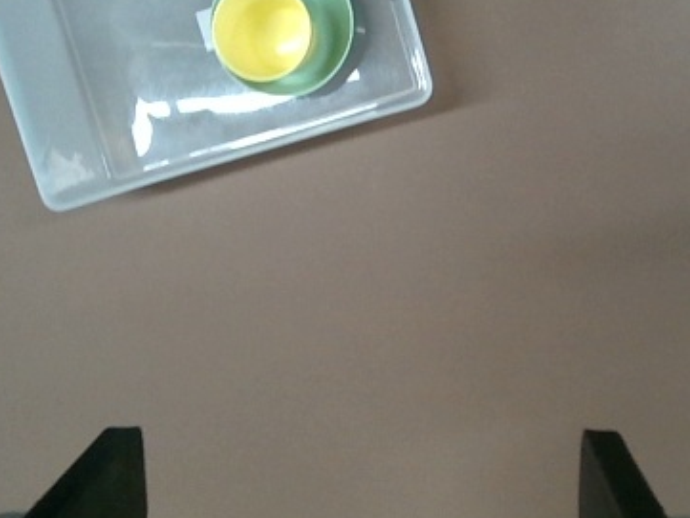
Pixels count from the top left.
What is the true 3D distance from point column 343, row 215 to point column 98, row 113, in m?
0.241 m

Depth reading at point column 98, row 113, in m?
0.684 m

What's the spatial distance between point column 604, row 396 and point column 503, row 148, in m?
0.243 m

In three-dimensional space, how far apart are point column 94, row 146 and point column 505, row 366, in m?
0.422 m

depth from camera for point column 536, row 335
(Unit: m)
0.663 m

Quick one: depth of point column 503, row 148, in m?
0.635 m

